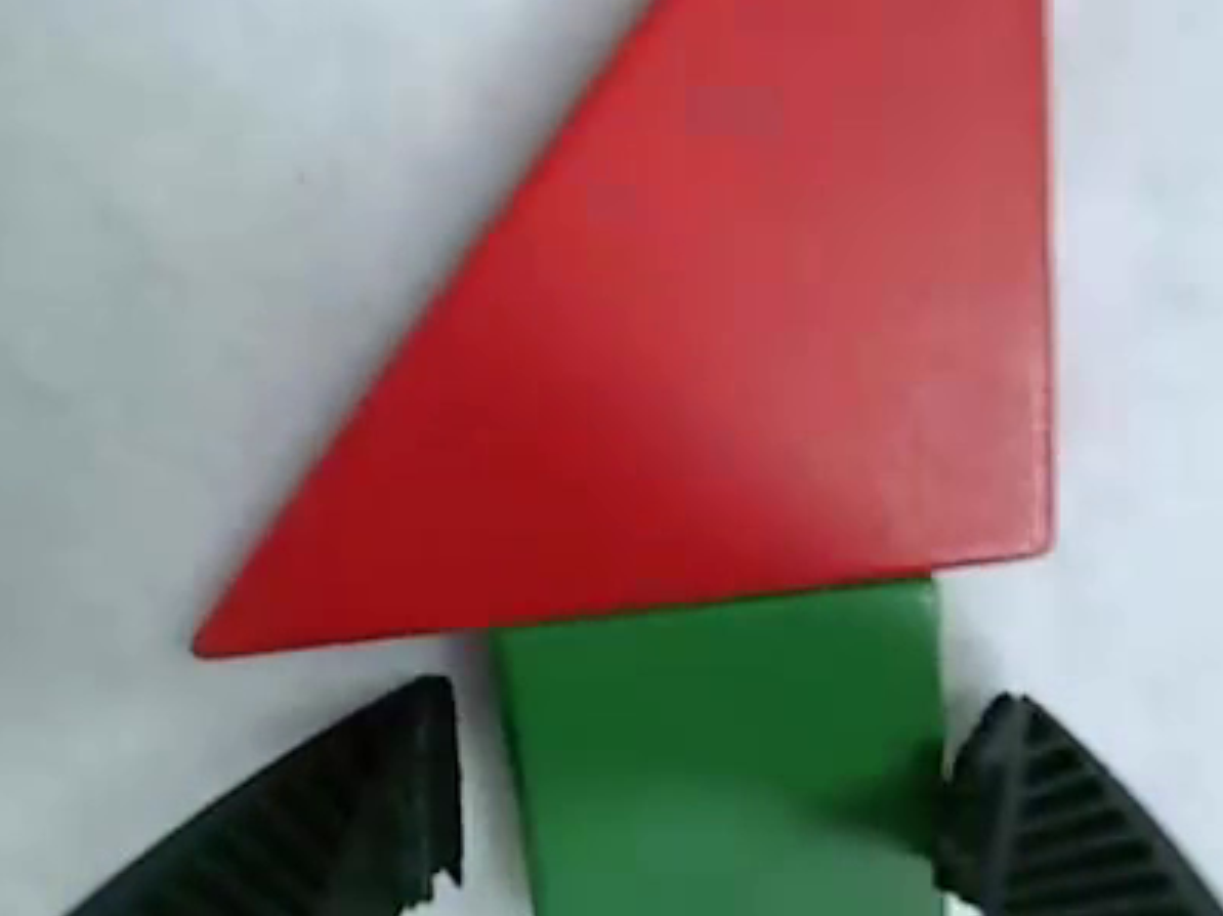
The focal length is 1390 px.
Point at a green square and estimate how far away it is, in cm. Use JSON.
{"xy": [723, 760], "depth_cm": 11.3}
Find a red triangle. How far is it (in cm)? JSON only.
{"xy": [739, 358], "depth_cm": 10.2}
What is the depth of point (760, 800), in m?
0.114
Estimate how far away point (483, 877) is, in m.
0.127
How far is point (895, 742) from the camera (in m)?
0.112
